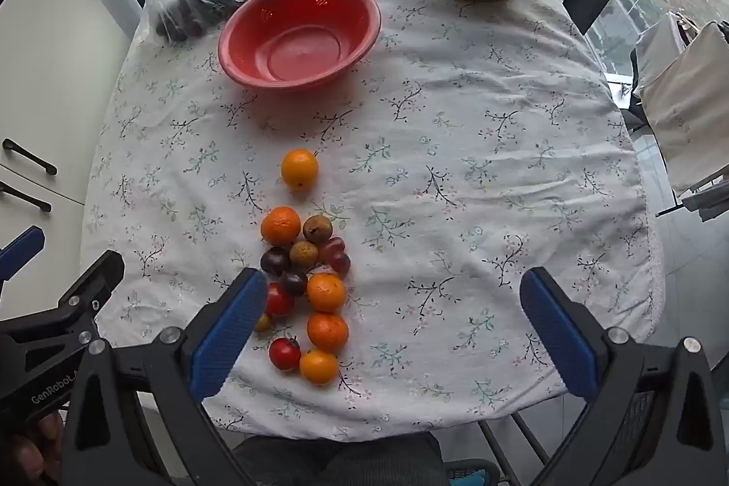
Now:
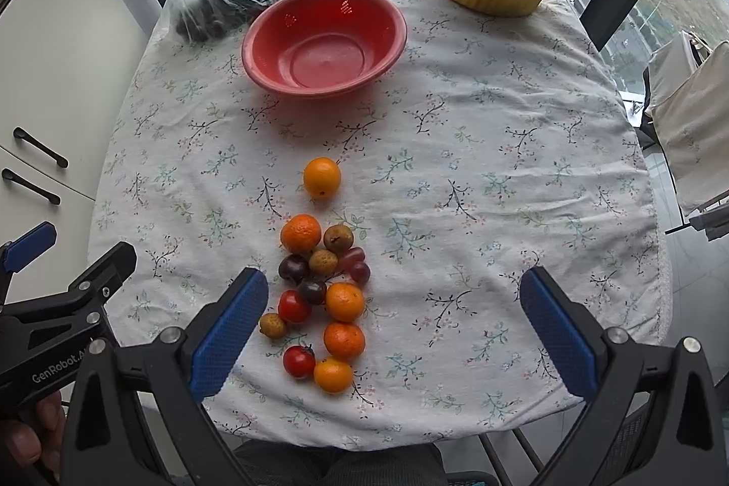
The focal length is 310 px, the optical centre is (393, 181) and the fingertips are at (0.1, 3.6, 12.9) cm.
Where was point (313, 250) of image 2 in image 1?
[293, 241]
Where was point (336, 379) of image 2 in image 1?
[322, 370]
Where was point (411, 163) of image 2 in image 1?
[389, 150]
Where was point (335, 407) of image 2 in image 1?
[323, 398]
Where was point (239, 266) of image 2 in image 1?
[223, 261]
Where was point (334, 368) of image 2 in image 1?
[319, 359]
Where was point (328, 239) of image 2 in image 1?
[307, 230]
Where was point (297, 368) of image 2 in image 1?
[283, 360]
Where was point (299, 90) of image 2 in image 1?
[275, 83]
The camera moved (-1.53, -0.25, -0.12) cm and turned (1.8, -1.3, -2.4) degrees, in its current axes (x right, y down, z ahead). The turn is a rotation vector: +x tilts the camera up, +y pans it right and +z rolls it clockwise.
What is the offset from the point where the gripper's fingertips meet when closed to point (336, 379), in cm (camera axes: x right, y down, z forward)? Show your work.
Same point in image 1: (322, 370)
Lens distortion: too large to triangulate
Depth by eye ≈ 22.9 cm
Right of the camera ≈ -5.0 cm
Down from the camera ≈ 17.3 cm
From the fingertips = (right, down, depth) - fingertips = (-5.0, 17.3, 22.9) - (0.1, 3.6, 12.9) = (-5.1, 13.7, 10.0) cm
Would the fingertips close on that exact spot? no
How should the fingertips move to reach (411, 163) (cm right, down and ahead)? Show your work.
Same point in image 1: (389, 150)
Lens distortion: small
Without the rotation = (389, 150) rotated by (-1.8, 1.3, 2.4) degrees = (397, 160)
Parallax in x = 397 - 411 = -14 px
Pixels from centre = 397 - 393 = 4 px
Depth = (focal length · move right - pixels from centre · move ahead) / parallax = (310 · (-1.53) - 4 · (-0.12)) / (-14) = (-474.3 - (-0.48)) / (-14) = -473.82 / (-14) = 33.8 cm
Right of the camera = (x - centre x) · depth / focal length = (411 - 393) · 33.8 / 310 = 2.0 cm
Down from the camera = (y - centre y) · depth / focal length = (163 - 181) · 33.8 / 310 = -2.0 cm
From the fingertips = (right, down, depth) - fingertips = (2.0, -2.0, 33.8) - (0.1, 3.6, 12.9) = (1.9, -5.6, 20.9) cm
Would the fingertips close on that exact spot? no
